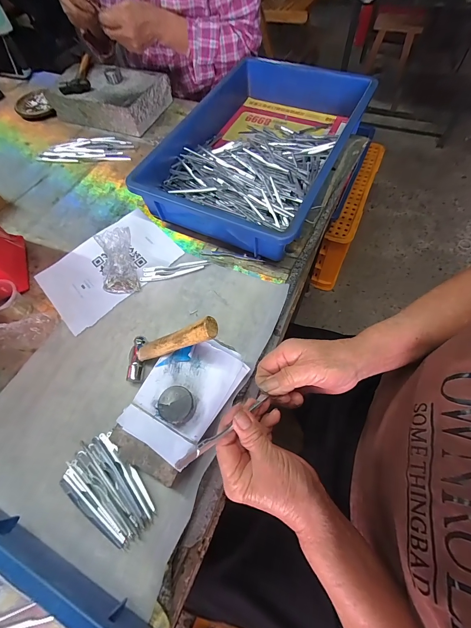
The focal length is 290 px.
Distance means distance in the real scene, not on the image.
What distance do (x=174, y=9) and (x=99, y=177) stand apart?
0.38 m

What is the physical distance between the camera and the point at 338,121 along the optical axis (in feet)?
1.90

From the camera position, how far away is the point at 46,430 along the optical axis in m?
0.36

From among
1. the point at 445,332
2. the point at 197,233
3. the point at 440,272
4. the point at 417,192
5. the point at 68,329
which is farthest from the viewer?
the point at 417,192

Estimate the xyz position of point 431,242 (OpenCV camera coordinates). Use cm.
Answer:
(71.7, -26.1, 104.5)

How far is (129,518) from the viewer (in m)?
0.31

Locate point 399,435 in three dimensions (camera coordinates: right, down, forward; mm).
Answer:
(147, 108, 255)

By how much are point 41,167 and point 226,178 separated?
15.76 inches

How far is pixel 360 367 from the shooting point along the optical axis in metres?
0.27

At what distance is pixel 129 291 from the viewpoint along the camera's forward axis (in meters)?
0.44

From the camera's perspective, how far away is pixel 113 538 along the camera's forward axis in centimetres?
30.3

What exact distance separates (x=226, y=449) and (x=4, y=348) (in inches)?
14.66

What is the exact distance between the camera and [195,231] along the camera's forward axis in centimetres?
49.2

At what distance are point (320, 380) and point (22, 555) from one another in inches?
12.56

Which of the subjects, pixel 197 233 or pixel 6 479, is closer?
pixel 6 479

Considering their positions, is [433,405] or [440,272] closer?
[433,405]

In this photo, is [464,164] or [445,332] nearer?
[445,332]

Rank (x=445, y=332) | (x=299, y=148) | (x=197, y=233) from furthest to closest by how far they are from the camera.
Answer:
(x=299, y=148) → (x=197, y=233) → (x=445, y=332)

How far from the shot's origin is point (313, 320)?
97.7cm

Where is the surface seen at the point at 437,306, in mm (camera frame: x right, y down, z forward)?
(209, -8, 296)

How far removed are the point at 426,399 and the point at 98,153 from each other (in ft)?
2.27

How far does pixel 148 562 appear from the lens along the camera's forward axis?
11.43 inches

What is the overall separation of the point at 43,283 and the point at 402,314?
1.668 feet
